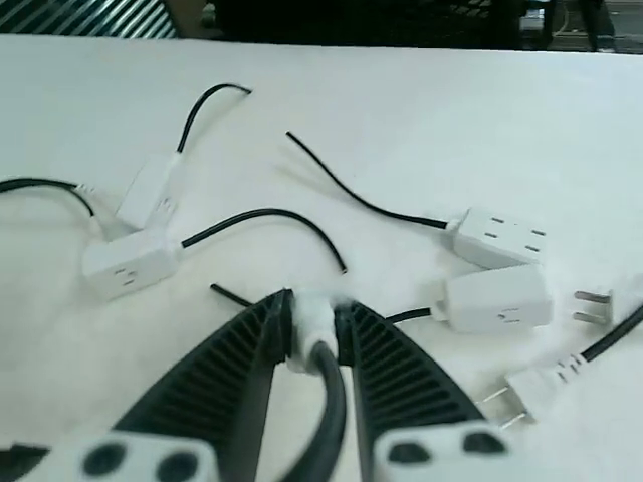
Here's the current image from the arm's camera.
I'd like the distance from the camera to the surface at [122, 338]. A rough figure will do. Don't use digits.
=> Twenty-seven centimetres
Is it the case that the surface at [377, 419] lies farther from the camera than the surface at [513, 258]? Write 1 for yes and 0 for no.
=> 0
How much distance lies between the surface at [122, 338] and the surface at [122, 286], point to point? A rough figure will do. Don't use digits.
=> Three centimetres
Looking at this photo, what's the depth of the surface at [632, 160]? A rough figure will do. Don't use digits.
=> Twenty-eight centimetres
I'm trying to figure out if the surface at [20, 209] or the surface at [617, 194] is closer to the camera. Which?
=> The surface at [617, 194]
